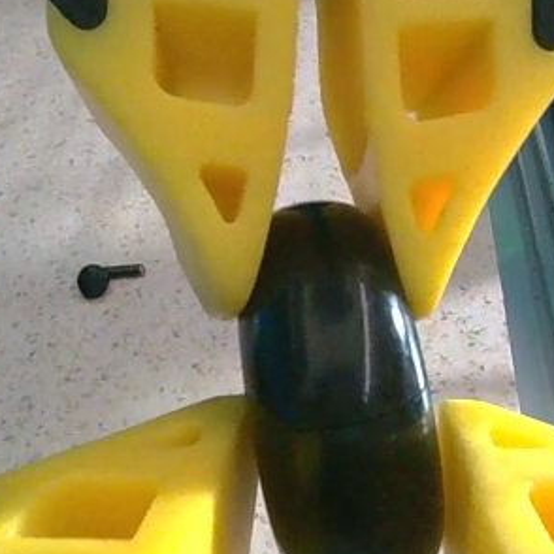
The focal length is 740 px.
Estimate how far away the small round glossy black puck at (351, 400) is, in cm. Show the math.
Physical size ~ 1.8 cm
Edges: (255, 417), (428, 388)
Size in the image = sqrt((428 - 255)**2 + (417 - 388)**2) = 175 px
Distance from the camera = focal length * physical size / size in the image = 740 * 1.8 / 175 = 7.6 cm
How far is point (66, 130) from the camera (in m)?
0.47
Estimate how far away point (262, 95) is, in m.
0.08
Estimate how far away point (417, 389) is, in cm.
7.6
